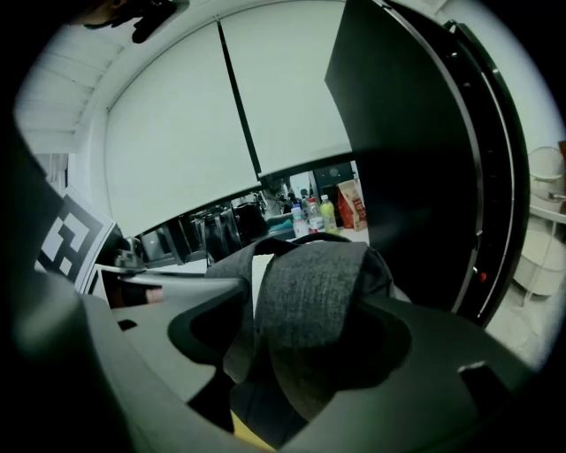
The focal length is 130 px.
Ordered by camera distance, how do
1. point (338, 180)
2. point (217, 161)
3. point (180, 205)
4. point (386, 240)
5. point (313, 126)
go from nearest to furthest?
point (386, 240) → point (313, 126) → point (217, 161) → point (180, 205) → point (338, 180)

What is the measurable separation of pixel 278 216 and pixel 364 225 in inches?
30.34

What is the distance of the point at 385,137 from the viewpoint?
0.720 feet

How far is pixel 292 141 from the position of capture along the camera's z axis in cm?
60.5

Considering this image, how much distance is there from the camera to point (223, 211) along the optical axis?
643 mm

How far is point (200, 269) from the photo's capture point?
29.60 inches

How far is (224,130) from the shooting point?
0.61m

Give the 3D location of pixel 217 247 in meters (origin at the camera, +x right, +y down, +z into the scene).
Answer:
(-0.346, 0.121, 0.655)

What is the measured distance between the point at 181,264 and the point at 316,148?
1.23 meters

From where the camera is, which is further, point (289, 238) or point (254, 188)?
point (289, 238)

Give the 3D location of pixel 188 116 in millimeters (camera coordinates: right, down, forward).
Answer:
(-593, -675, 591)

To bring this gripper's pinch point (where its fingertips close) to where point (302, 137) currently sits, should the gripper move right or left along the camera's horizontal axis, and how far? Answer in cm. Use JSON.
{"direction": "right", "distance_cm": 10.3}

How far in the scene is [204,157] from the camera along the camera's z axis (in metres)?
0.65

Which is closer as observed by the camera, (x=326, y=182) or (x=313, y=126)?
(x=313, y=126)

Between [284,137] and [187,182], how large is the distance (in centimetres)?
62.2

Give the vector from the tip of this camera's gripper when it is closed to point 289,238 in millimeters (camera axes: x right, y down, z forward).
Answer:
(43, 34, 701)

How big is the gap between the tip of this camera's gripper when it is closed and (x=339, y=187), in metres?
0.62

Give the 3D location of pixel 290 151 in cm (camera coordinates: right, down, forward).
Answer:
(3.4, -36.2, 61.8)

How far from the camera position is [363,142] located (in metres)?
0.31

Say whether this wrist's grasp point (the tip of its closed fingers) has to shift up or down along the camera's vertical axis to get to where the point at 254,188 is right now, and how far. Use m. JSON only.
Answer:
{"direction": "up", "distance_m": 0.246}

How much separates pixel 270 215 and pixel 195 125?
906 millimetres

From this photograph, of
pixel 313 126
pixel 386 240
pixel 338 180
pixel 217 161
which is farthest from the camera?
pixel 338 180

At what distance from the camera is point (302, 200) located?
1072 millimetres

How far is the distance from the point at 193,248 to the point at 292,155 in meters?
1.08

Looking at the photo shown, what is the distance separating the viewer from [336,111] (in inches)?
21.59

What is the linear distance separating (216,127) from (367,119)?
2.438 feet

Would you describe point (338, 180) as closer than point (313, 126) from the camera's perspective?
No
